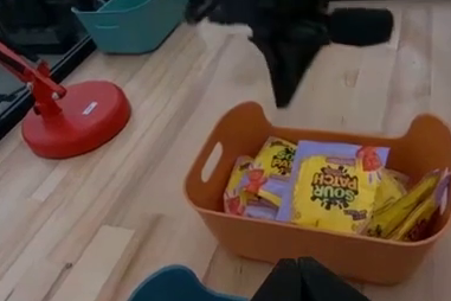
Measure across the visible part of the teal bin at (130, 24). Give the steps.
True size ~ 15.9 cm
Edges: (83, 23), (178, 23)
Apparent size = 178 - 83 = 95 px
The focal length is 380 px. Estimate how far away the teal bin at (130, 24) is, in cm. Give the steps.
Distance from the camera = focal length * true size / apparent size = 380 * 15.9 / 95 = 63.6 cm
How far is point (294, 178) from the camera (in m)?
0.325
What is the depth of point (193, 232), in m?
0.385
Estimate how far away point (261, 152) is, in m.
0.377
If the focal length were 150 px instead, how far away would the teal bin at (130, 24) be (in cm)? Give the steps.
Distance from the camera = focal length * true size / apparent size = 150 * 15.9 / 95 = 25.1 cm
